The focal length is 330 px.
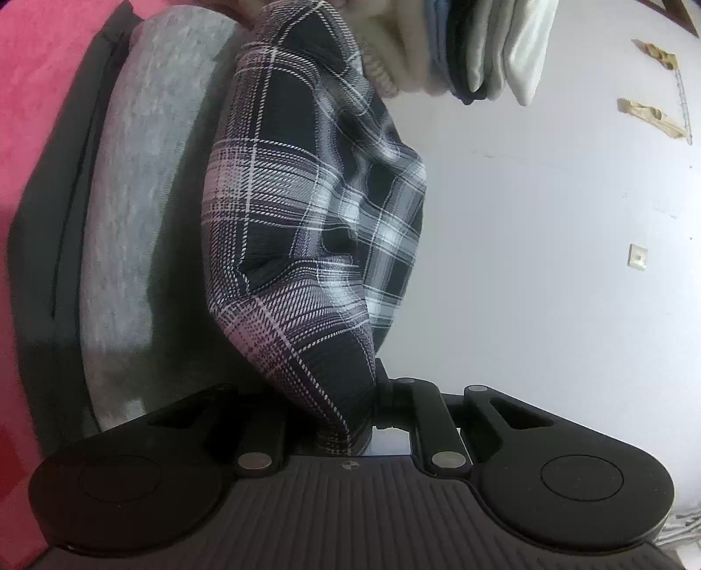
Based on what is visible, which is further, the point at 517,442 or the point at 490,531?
the point at 517,442

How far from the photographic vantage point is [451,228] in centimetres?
108.5

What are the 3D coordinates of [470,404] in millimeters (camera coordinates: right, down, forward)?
(35, 35, 88)

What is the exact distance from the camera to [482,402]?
8.6 cm

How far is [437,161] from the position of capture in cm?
107.6

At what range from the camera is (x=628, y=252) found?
0.92 meters

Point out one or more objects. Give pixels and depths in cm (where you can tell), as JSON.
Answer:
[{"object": "light grey garment", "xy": [131, 197]}, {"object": "black-and-white plaid garment", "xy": [306, 219]}, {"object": "white wall", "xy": [547, 262], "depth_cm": 101.2}, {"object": "pink bedspread", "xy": [34, 65]}]

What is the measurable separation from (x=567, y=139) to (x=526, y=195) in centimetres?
31.6

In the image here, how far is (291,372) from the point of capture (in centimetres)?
8.2

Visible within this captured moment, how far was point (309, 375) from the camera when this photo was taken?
83 millimetres

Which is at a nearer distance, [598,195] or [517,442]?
[517,442]

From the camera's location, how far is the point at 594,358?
99.6 cm

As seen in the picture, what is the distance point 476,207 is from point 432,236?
192mm

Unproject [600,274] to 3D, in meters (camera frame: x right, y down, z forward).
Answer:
(0.925, -0.048, 0.960)

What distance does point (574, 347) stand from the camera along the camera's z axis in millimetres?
1014

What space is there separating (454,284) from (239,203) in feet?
3.57

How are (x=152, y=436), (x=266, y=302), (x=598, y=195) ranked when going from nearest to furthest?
(x=152, y=436) < (x=266, y=302) < (x=598, y=195)

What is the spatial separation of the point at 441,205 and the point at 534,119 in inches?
20.74
